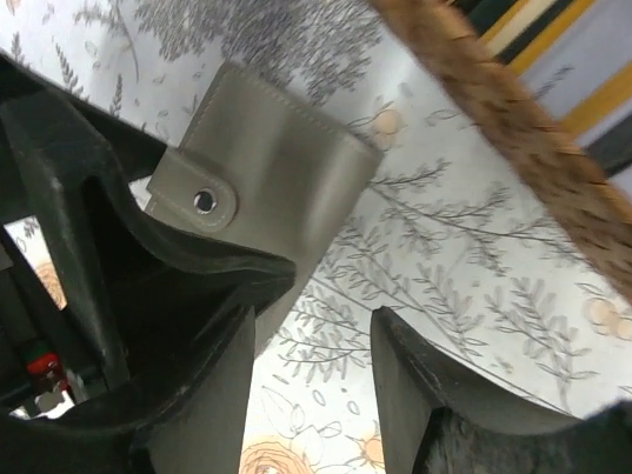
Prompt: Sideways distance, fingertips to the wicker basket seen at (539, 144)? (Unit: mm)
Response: I'd say 56 mm right.

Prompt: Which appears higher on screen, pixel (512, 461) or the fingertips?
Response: In the photo, the fingertips appear higher than pixel (512, 461).

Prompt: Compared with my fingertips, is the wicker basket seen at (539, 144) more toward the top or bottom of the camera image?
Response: The wicker basket seen at (539, 144) is nearer the top of the camera image than the fingertips.

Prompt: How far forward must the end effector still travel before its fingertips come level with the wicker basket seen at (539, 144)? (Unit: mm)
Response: Estimated 19 mm.

